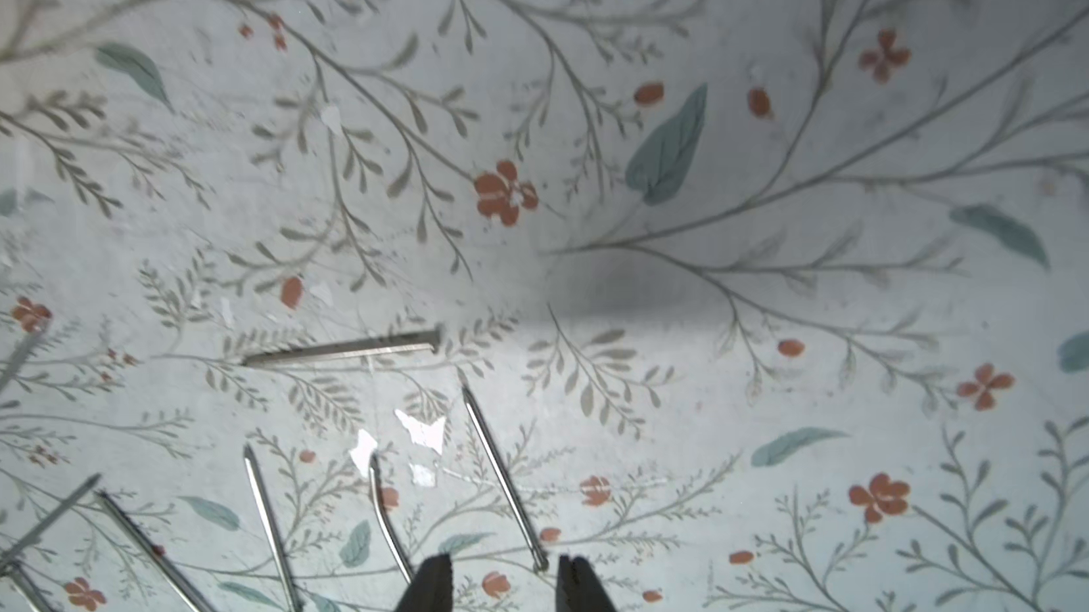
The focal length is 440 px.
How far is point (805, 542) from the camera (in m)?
0.16
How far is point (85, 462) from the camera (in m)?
0.18
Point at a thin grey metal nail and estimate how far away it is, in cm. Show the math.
Location: (469, 400)
Endpoints: (465, 385), (543, 571)
Apparent size = √((543 − 465)² + (571 − 385)²) = 202 px
Real size ≈ 7.6 cm
Distance = focal length × real size ÷ apparent size = 440 × 7.6 ÷ 202 = 16.6 cm
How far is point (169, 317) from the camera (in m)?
0.16
